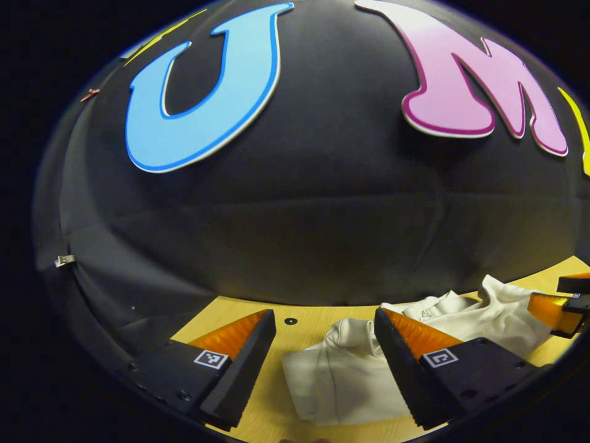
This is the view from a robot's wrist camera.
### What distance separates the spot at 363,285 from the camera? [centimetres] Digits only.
27.4

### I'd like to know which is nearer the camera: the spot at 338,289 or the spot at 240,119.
spot at 240,119

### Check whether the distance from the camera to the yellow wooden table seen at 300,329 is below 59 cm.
yep

